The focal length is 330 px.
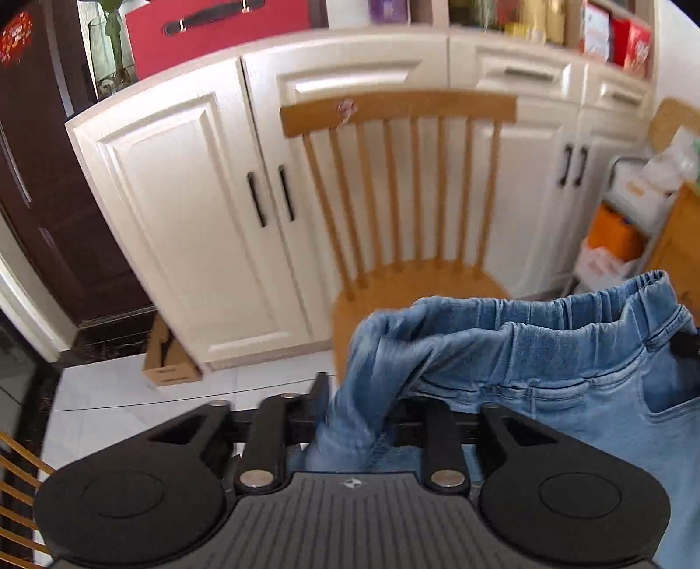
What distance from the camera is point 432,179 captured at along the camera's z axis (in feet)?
2.151

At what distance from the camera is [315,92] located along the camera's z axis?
543 mm

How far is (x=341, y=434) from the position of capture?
9.6 centimetres

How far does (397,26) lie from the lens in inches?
19.24

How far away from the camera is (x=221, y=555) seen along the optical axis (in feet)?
0.128

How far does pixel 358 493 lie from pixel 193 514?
0.109ft

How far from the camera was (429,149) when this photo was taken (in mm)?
615

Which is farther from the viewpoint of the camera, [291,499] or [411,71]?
[411,71]

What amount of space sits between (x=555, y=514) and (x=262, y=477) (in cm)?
6.1

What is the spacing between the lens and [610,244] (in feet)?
2.653

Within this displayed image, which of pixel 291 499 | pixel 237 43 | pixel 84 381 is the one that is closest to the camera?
pixel 291 499

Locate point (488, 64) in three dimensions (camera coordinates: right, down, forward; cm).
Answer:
(30.9, -53.8, 56.6)

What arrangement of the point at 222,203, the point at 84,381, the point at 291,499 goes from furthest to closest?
1. the point at 84,381
2. the point at 222,203
3. the point at 291,499

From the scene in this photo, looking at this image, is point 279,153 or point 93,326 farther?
point 93,326

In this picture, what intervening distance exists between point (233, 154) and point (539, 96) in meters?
0.758

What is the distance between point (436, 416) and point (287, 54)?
0.654 metres

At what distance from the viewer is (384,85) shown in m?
0.555

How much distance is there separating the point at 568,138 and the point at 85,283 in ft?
6.636

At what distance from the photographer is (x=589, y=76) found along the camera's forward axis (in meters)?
0.572

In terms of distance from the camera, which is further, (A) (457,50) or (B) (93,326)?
(B) (93,326)

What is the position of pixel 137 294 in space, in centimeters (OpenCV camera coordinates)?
(-103.2, -1.7, 130.6)

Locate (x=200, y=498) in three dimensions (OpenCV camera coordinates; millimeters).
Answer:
(-30, 39, 50)

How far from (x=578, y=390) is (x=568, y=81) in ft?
2.990
